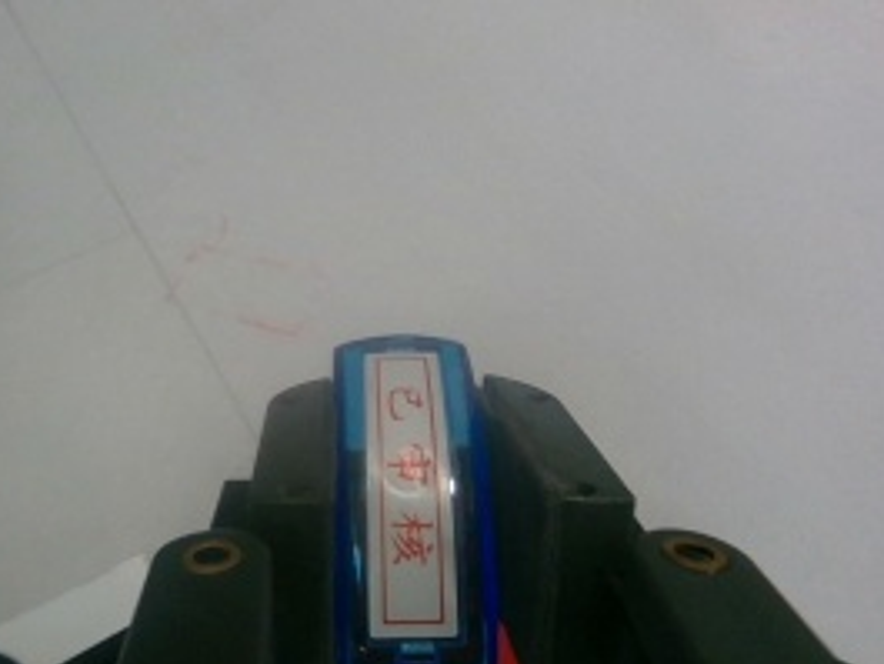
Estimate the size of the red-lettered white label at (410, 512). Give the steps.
Physical span ~ 3.5 cm
Edges: (408, 354), (412, 635)
Span in the image = sqrt((412 - 408)**2 + (635 - 354)**2) = 281 px
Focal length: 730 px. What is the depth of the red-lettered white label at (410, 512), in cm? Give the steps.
Depth = focal length * physical span / span in the image = 730 * 3.5 / 281 = 9.1 cm
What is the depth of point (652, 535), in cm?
7.4
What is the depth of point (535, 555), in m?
0.08
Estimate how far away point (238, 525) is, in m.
0.08
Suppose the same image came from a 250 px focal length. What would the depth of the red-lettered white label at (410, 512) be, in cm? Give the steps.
Depth = focal length * physical span / span in the image = 250 * 3.5 / 281 = 3.1 cm
